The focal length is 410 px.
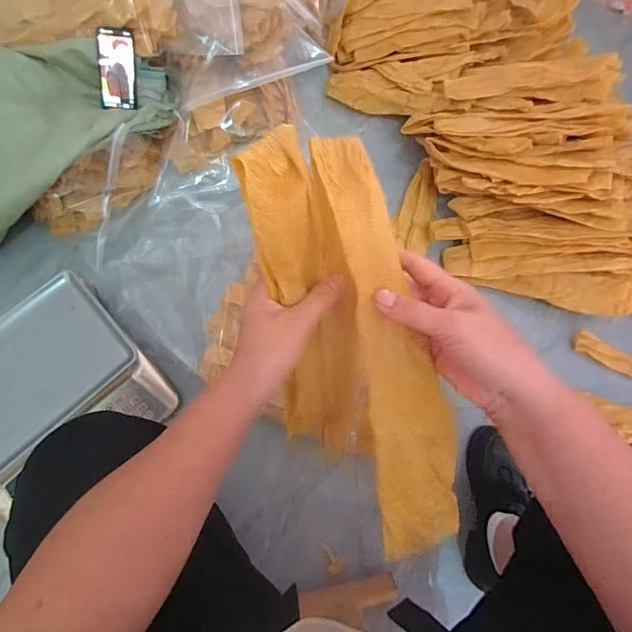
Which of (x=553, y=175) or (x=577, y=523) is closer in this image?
(x=577, y=523)

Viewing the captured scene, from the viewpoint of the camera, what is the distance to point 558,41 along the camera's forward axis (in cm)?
109.0

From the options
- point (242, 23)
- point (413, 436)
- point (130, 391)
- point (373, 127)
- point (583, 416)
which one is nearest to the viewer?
point (583, 416)

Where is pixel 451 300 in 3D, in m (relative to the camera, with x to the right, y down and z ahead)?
(0.102, -0.015, 0.332)

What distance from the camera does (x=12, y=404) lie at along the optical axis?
69.4cm

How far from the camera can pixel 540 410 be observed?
30.1 centimetres

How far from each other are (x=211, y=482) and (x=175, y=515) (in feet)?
0.110

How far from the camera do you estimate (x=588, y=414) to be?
0.999ft

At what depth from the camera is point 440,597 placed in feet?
2.443

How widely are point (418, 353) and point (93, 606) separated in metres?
0.277

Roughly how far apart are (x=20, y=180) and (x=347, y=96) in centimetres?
78.0

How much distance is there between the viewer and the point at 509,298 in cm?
89.8

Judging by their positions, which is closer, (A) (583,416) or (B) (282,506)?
(A) (583,416)

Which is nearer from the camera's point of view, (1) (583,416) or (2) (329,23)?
(1) (583,416)

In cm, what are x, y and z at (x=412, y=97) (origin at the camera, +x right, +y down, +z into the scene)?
(22.9, -54.0, 97.9)

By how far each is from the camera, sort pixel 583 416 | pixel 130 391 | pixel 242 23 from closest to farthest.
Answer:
pixel 583 416, pixel 130 391, pixel 242 23

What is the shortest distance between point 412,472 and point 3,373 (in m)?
0.724

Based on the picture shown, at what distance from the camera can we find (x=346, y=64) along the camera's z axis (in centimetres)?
104.1

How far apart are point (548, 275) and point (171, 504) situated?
2.713ft

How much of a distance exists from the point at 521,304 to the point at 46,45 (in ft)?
3.703

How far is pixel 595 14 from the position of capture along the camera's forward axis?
1239 millimetres

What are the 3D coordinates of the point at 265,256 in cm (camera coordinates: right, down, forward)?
(-4.1, -4.8, 31.2)

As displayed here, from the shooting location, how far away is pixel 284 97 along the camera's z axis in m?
0.916
